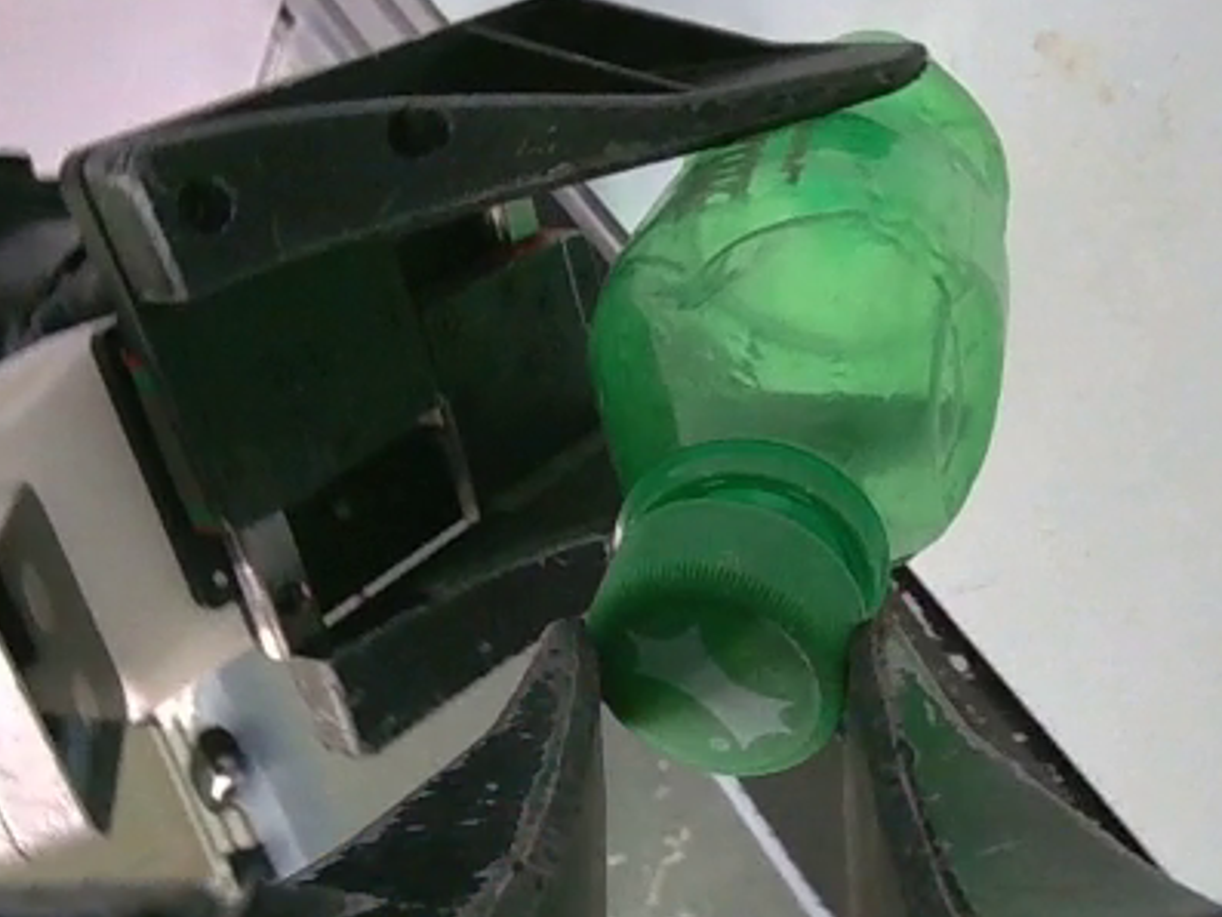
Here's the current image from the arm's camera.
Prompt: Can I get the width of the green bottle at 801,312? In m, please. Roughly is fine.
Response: about 0.06 meters

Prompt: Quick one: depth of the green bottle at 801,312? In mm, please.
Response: about 165 millimeters

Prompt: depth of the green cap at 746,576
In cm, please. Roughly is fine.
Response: about 13 centimeters

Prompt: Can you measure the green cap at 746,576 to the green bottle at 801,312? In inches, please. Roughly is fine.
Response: about 2 inches

